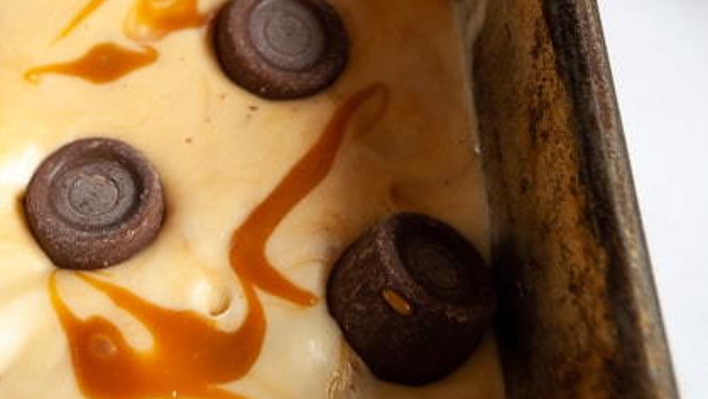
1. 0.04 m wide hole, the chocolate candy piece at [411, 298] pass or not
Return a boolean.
true
